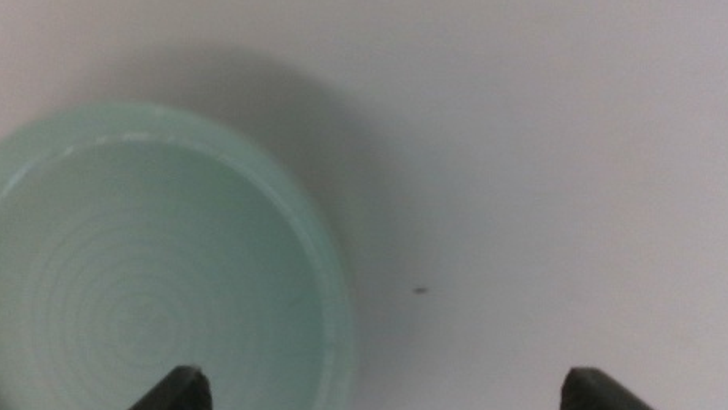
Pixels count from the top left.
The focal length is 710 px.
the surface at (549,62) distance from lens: 0.27 metres.
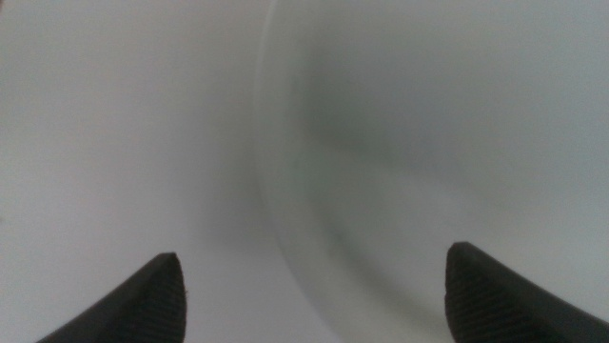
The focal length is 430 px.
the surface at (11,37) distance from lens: 0.14 metres.
